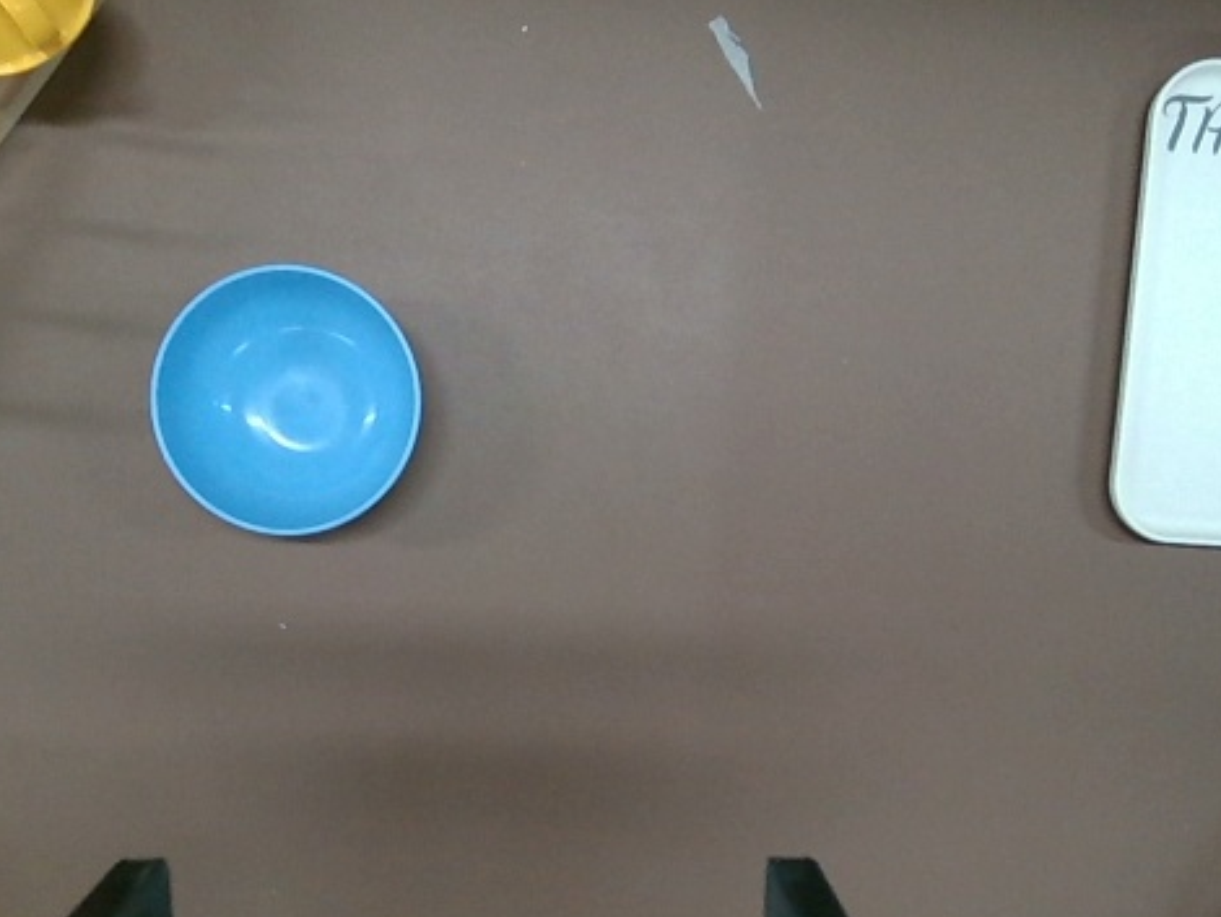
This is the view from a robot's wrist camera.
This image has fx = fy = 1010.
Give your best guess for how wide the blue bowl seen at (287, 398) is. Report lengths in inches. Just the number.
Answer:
5.3
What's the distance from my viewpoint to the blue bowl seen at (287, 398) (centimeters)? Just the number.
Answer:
54.0
